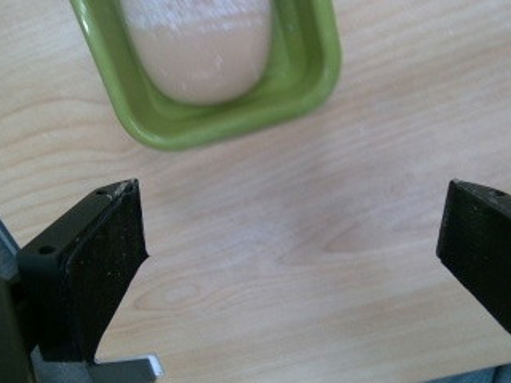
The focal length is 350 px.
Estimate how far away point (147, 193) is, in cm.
19.3
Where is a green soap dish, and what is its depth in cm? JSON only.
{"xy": [171, 125], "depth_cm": 14.8}
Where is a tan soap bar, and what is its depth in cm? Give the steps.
Location: (200, 39)
Edge pixels: (138, 52), (269, 52)
Size in the image = 269 - 138 = 131 px
Physical size ~ 5.2 cm
Depth = focal length * physical size / size in the image = 350 * 5.2 / 131 = 13.9 cm
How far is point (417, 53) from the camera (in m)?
0.164
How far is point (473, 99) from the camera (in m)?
0.171
